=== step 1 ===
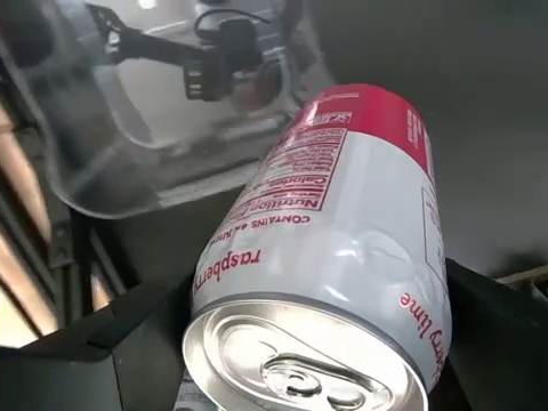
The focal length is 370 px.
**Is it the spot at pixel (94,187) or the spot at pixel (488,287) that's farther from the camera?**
spot at pixel (94,187)

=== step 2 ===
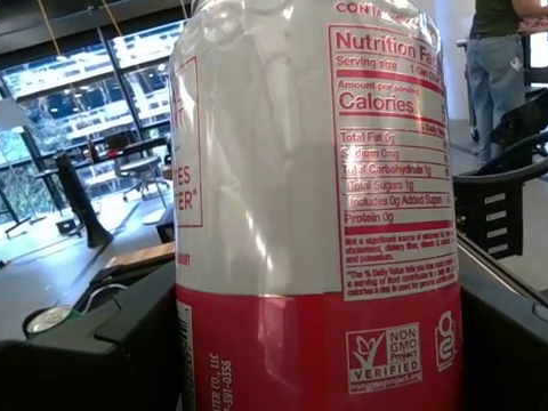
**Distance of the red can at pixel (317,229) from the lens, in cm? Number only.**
6.7

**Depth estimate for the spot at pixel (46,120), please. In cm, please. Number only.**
442.9

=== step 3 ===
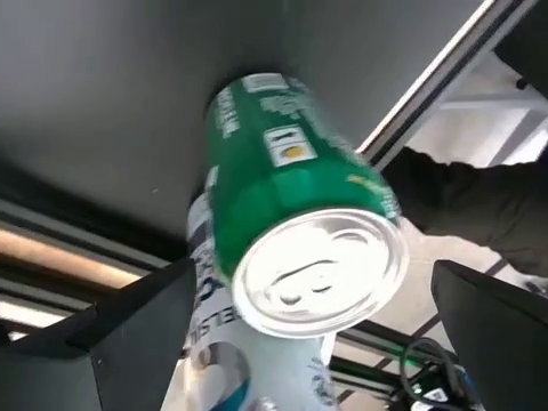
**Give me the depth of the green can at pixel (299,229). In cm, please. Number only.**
10.4

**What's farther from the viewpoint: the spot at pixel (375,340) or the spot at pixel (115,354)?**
spot at pixel (375,340)

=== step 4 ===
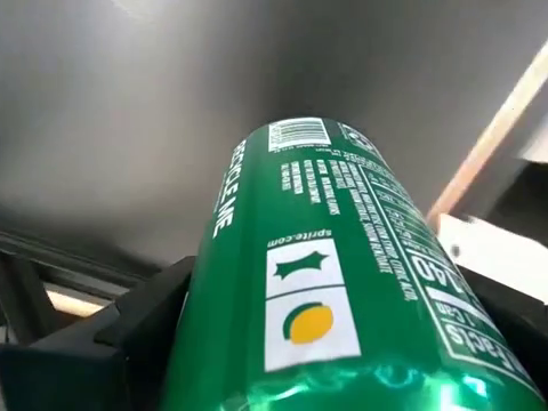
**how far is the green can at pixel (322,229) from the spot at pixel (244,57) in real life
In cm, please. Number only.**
13.2

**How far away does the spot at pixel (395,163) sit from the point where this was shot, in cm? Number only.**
20.0

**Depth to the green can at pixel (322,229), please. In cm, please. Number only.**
6.8

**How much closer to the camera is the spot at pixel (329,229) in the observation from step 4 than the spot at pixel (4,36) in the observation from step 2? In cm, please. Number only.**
383.8

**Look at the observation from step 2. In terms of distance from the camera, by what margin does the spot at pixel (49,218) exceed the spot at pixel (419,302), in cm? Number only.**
470.4

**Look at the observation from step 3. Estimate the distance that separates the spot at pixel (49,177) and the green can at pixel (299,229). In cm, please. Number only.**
17.6

